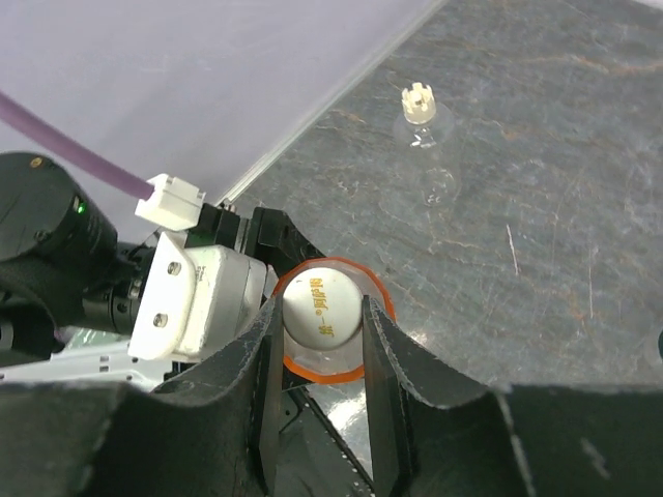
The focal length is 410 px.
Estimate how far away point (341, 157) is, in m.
0.641
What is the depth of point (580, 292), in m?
0.458
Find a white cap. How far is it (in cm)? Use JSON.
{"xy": [321, 297], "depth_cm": 14.2}
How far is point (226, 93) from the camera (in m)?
0.628
